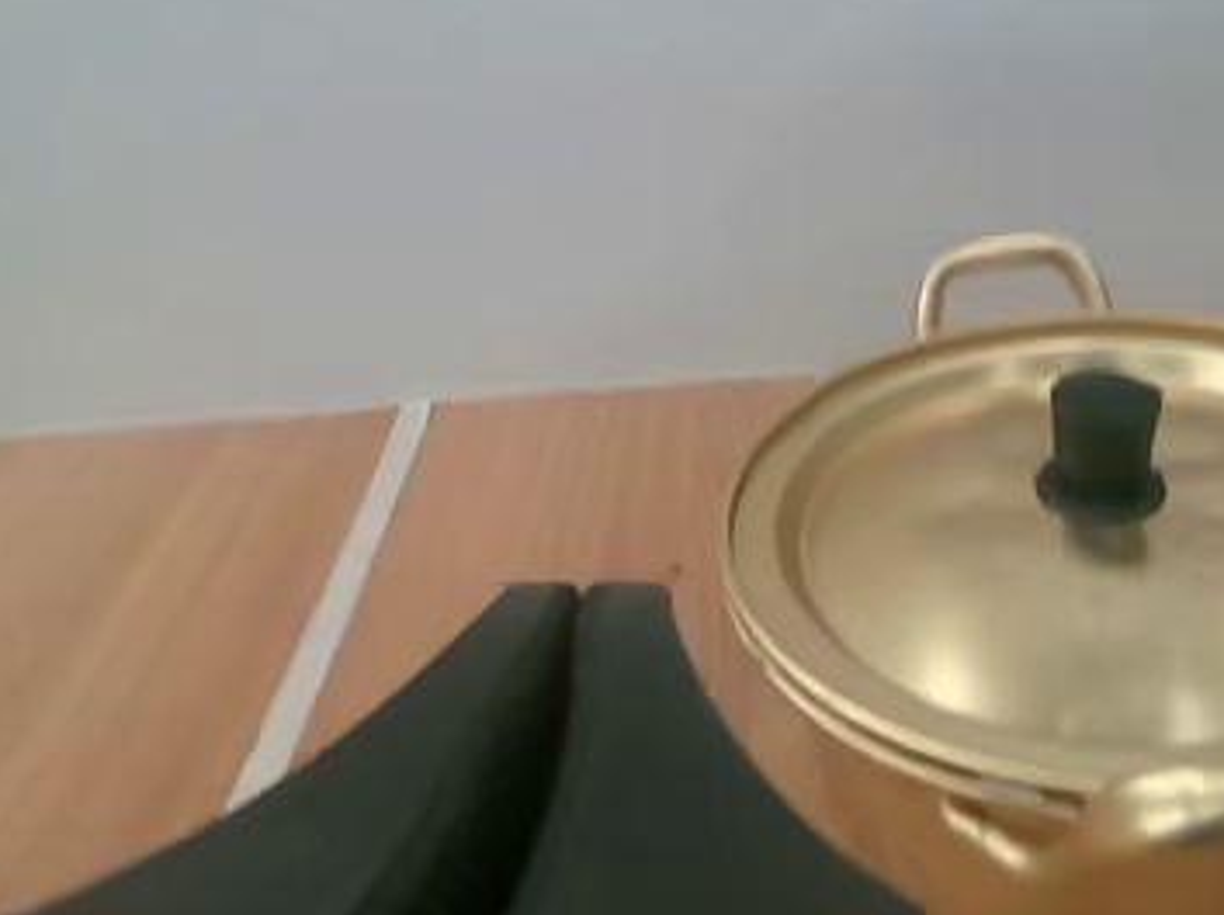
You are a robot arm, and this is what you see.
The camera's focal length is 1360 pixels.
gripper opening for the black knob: 0.8 inches
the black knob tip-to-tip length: 1.3 inches
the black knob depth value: 10.9 inches
